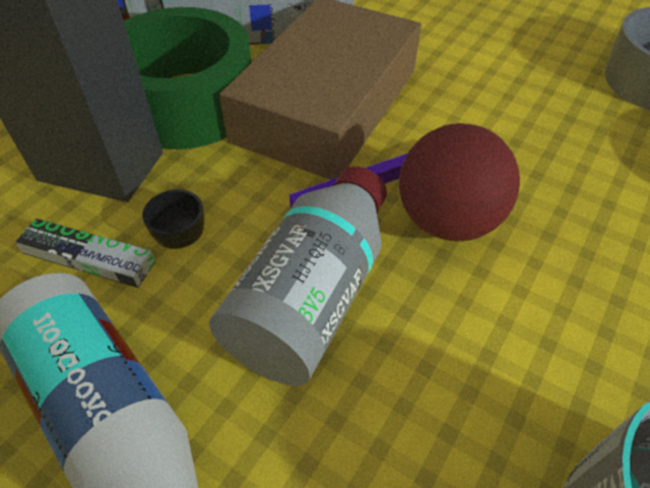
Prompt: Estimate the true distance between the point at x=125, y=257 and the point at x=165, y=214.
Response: 42 mm

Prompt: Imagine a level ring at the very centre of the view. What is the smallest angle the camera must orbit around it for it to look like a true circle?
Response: 38 deg

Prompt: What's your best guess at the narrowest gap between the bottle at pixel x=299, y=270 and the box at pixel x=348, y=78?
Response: 23 mm

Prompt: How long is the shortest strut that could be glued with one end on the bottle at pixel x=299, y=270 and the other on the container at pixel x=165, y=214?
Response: 51 mm

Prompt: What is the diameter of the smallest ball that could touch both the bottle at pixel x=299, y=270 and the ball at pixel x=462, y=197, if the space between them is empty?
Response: 7 mm

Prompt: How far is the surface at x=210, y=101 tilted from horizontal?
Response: 90 deg

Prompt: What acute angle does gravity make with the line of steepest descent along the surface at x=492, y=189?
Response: 39 deg

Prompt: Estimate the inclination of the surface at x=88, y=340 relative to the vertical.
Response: 62 deg

